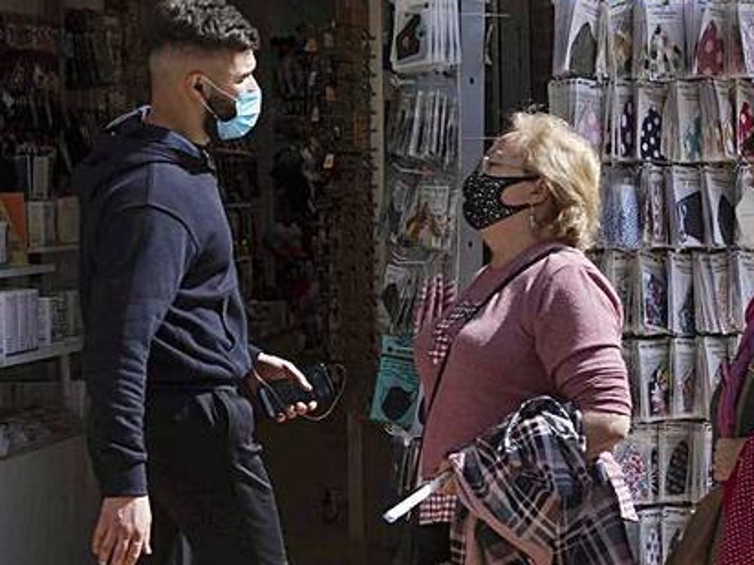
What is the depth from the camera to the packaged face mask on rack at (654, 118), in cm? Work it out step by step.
Opposite edges: (652, 83), (652, 161)
Actual size across the line of sight ≈ 22.7 cm
Size in the image = 161 - 83 = 78 px
Focal length ≈ 2570 px
Depth = focal length * actual size / size in the image = 2570 * 22.7 / 78 = 747.9 cm
